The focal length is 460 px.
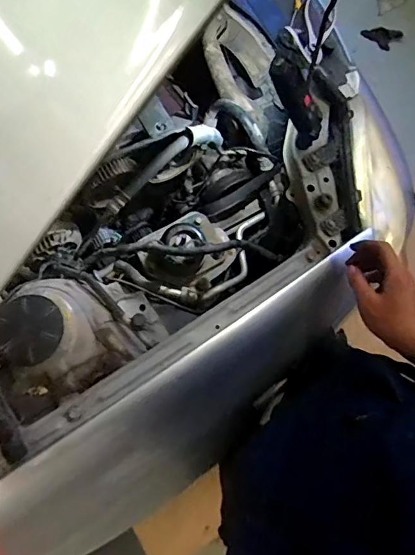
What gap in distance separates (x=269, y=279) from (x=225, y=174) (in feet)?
1.155

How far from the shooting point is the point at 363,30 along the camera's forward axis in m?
1.660

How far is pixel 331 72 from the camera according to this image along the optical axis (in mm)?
818

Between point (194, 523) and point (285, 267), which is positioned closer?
point (285, 267)

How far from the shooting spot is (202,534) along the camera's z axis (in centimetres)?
135.9

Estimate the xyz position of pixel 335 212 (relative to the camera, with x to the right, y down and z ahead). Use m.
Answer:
(0.208, -0.111, 0.751)

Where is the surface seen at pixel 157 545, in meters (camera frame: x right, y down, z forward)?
(-0.142, 0.719, 1.356)

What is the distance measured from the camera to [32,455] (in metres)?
0.561

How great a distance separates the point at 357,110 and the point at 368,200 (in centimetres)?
18.8

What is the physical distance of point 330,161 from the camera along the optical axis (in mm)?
775

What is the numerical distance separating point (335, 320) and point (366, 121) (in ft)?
1.221

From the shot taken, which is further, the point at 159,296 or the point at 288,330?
the point at 159,296

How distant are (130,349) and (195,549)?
0.940 m

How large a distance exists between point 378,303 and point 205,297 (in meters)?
0.342

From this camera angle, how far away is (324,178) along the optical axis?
77.1 cm

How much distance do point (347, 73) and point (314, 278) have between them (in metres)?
0.438

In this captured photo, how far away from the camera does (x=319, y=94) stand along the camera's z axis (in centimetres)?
79.2

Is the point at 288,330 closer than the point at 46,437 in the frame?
No

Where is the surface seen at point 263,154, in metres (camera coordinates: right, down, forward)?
(0.111, -0.252, 0.900)

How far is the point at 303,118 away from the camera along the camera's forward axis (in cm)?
71.2

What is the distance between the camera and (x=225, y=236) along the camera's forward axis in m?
0.918

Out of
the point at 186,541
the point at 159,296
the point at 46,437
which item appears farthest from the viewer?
the point at 186,541

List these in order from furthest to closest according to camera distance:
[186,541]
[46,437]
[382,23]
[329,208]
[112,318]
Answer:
1. [382,23]
2. [186,541]
3. [329,208]
4. [112,318]
5. [46,437]
